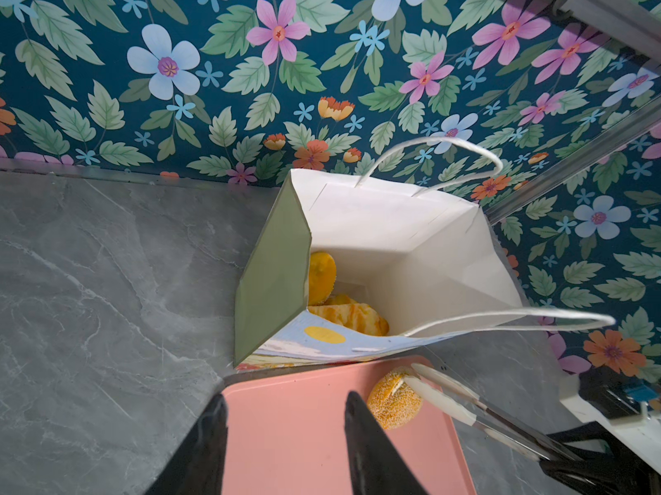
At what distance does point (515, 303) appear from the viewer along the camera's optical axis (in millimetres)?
273

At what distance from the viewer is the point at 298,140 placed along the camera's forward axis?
0.498 m

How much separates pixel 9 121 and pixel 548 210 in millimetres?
1098

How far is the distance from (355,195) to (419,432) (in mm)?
396

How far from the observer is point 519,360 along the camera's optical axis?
0.648m

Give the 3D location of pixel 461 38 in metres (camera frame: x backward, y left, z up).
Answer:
(-0.424, -0.179, 0.275)

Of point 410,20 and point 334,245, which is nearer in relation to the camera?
point 334,245

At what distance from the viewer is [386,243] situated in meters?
0.373

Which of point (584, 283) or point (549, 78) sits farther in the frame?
point (584, 283)

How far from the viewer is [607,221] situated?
0.699 meters

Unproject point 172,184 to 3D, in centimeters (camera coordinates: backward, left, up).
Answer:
(-47.3, 29.3, 10.9)

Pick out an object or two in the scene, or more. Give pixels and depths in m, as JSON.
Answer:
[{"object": "paper bag", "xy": [400, 222], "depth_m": 0.332}]

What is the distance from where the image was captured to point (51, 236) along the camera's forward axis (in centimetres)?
33.9

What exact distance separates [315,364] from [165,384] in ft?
0.711

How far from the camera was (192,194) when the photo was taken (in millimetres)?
468

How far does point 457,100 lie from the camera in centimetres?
51.8

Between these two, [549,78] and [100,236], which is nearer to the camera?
[100,236]

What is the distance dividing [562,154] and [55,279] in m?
1.010
